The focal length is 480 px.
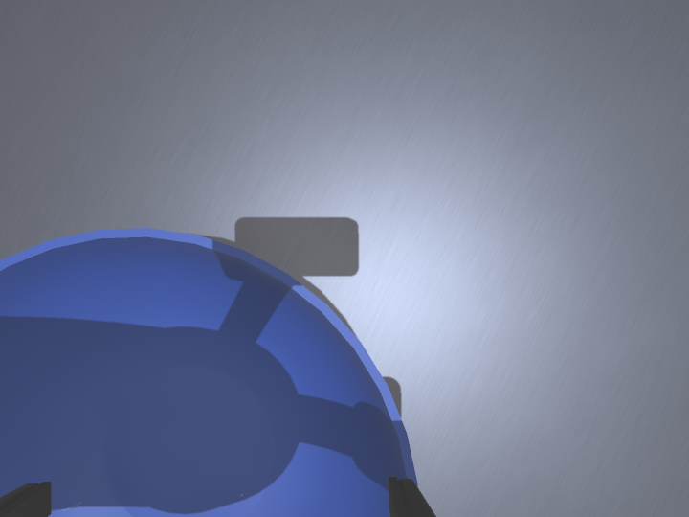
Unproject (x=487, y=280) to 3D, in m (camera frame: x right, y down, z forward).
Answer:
(0.065, 0.010, 0.216)

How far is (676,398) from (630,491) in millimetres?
46

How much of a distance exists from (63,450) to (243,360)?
8.7 centimetres

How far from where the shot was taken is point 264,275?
16.4cm

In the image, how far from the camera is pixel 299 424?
0.209 meters

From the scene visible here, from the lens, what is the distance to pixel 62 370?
0.664ft

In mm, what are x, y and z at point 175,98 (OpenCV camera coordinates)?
(-78, -74, 221)

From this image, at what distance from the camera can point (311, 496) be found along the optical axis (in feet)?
0.668

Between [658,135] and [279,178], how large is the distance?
0.571 ft

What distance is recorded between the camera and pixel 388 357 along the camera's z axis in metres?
0.216

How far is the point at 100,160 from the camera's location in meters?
0.220

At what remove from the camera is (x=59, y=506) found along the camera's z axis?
0.205 meters

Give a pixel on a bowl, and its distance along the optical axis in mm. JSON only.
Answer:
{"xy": [186, 385], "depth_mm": 212}

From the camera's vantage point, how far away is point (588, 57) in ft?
0.719

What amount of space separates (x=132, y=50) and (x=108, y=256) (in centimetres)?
10.9
